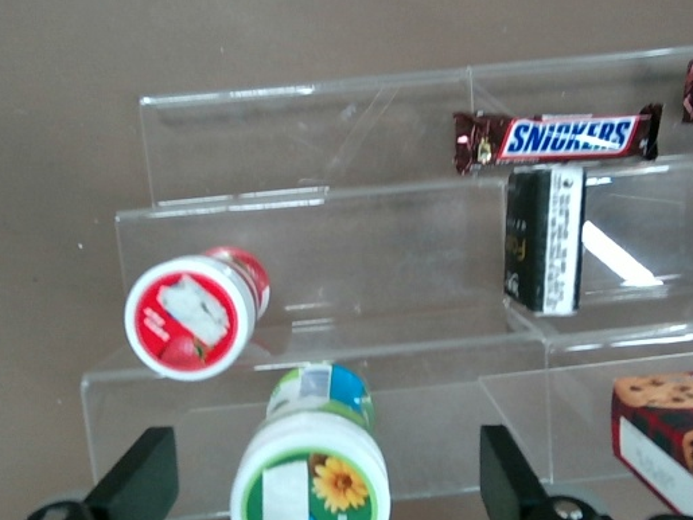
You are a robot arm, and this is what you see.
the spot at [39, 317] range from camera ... 41 cm
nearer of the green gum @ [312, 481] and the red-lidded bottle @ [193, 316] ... the green gum
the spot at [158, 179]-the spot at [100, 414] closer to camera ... the spot at [100, 414]
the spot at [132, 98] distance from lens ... 39 cm
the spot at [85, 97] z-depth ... 39 cm
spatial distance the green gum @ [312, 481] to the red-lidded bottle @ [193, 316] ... 9 cm
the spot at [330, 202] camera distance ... 40 cm
